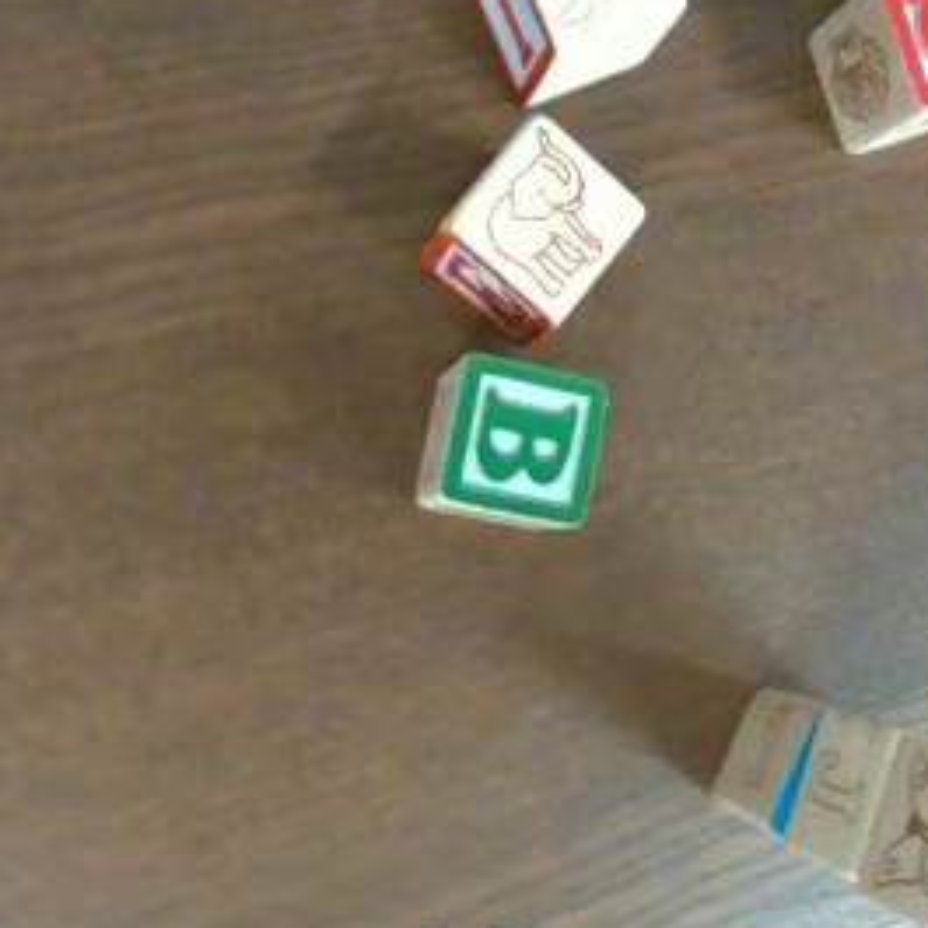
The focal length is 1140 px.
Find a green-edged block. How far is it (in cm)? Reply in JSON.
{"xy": [520, 414], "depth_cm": 22.5}
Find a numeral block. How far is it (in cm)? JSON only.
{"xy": [922, 43], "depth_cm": 24.0}
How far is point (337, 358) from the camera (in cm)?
24.9
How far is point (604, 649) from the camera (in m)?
0.263
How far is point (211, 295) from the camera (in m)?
0.243
